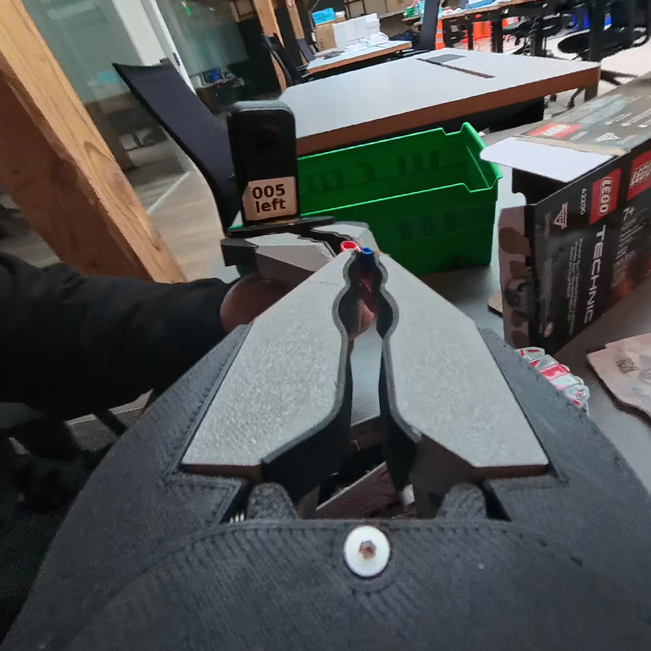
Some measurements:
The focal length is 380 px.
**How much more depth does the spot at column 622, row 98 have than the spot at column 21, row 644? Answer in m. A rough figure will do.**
0.23

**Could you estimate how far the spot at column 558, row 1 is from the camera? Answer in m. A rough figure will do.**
2.32

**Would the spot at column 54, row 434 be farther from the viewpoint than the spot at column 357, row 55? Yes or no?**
no

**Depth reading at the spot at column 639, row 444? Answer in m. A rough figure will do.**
0.22

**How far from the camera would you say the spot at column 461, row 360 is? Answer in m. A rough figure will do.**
0.08

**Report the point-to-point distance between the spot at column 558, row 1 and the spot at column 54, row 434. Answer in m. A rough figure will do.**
3.63

